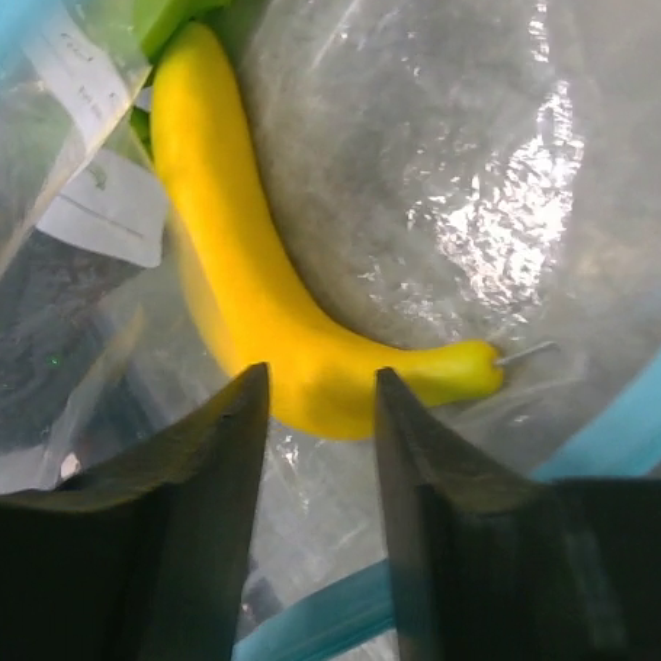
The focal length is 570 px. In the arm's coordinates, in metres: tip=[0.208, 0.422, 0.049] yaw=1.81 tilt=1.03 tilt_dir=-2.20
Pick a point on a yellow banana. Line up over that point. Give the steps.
Yellow banana: pixel (249, 275)
Spot straight below the gripper: (348, 372)
Error right in the image ≈ -0.042 m
Error up in the image ≈ 0.024 m
Image right, in the arm's axes = (cos(yaw), sin(yaw)) = (cos(1.81), sin(1.81)) = (-0.237, 0.972)
Image up, in the arm's axes = (-sin(yaw), cos(yaw)) = (-0.972, -0.237)
Move = error right · image right + error up · image up = -0.042 · (-0.237, 0.972) + 0.024 · (-0.972, -0.237) = (-0.013, -0.047) m
New position = tip + move = (0.208, 0.422) + (-0.013, -0.047) = (0.195, 0.375) m
Length of the move = √((-0.013)² + (-0.047)²) = 0.049 m
Already lined up (within 0.02 m)? 0.049 ≥ 0.02, so no
